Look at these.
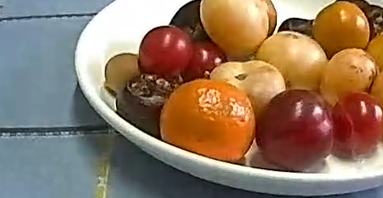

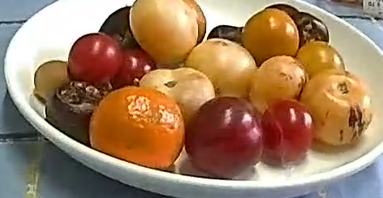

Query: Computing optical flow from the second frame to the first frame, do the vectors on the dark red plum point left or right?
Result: right
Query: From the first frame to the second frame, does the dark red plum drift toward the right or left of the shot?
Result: left
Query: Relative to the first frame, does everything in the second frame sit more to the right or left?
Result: left
